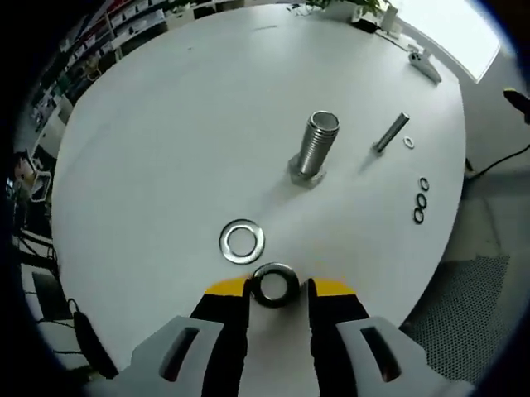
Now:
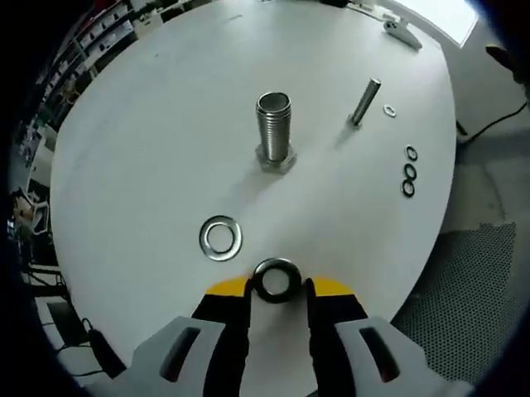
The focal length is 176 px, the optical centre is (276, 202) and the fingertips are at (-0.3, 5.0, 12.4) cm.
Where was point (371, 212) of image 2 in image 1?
[384, 233]
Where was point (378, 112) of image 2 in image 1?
[399, 142]
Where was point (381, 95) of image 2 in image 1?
[402, 126]
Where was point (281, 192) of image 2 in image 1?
[307, 205]
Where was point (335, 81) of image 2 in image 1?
[363, 107]
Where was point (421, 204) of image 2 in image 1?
[427, 232]
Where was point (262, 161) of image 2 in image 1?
[293, 173]
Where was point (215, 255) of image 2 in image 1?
[234, 258]
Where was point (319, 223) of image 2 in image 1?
[338, 238]
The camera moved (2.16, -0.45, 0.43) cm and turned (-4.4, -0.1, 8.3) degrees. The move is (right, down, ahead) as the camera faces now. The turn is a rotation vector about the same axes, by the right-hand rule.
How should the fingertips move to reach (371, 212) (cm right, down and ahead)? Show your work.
In image 1: (384, 233)
Lens distortion: too large to triangulate
Estimated depth ≈ 13.6 cm
Right of the camera ≈ 8.1 cm
Down from the camera ≈ 0.9 cm
From the fingertips = (right, down, depth) - fingertips = (8.1, 0.9, 13.6) - (-0.3, 5.0, 12.4) = (8.4, -4.1, 1.2) cm
Would the fingertips close on that exact spot? no
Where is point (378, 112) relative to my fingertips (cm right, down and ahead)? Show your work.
In image 1: (399, 142)
Lens distortion: too large to triangulate
Estimated depth ≈ 16.3 cm
Right of the camera ≈ 12.1 cm
Down from the camera ≈ -10.7 cm
From the fingertips = (right, down, depth) - fingertips = (12.1, -10.7, 16.3) - (-0.3, 5.0, 12.4) = (12.4, -15.7, 3.9) cm
Would the fingertips close on that exact spot? no
